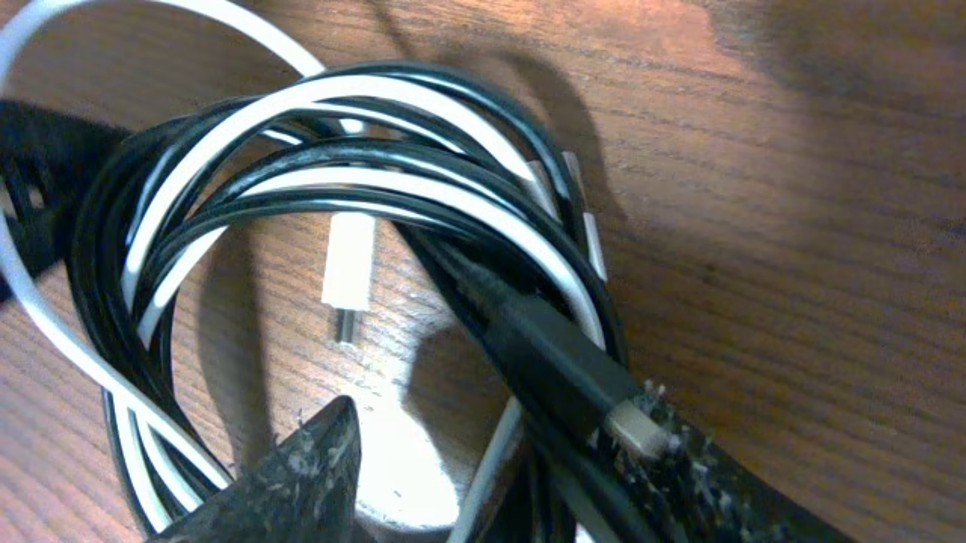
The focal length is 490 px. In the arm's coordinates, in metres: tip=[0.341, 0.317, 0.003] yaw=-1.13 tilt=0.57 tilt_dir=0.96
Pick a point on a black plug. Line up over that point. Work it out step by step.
Black plug: at (581, 370)
Spot straight below the gripper: (488, 438)
Offset right in the picture ~ 0.021 m
Offset up in the picture ~ 0.019 m
Picture right, in the arm's axes = (cos(yaw), sin(yaw)) = (cos(-1.13), sin(-1.13)) = (0.427, -0.904)
Picture up, in the arm's axes = (-sin(yaw), cos(yaw)) = (0.904, 0.427)
Move = offset right * picture right + offset up * picture up = 0.021 * (0.427, -0.904) + 0.019 * (0.904, 0.427) = (0.026, -0.011) m
New position = tip + move = (0.341, 0.317) + (0.026, -0.011) = (0.367, 0.306) m
Distance to move = sqrt(0.026**2 + (-0.011)**2) = 0.028 m
Already lined up (within 0.02 m)? 0.028 >= 0.02, so no
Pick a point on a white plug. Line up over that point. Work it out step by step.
White plug: at (346, 284)
Spot straight below the gripper: (488, 438)
Offset right in the picture ~ -0.033 m
Offset up in the picture ~ 0.032 m
Picture right, in the arm's axes = (cos(yaw), sin(yaw)) = (cos(-1.13), sin(-1.13)) = (0.427, -0.904)
Picture up, in the arm's axes = (-sin(yaw), cos(yaw)) = (0.904, 0.427)
Move = offset right * picture right + offset up * picture up = -0.033 * (0.427, -0.904) + 0.032 * (0.904, 0.427) = (0.015, 0.043) m
New position = tip + move = (0.341, 0.317) + (0.015, 0.043) = (0.356, 0.360) m
Distance to move = sqrt(0.015**2 + 0.043**2) = 0.046 m
Already lined up (within 0.02 m)? 0.046 >= 0.02, so no
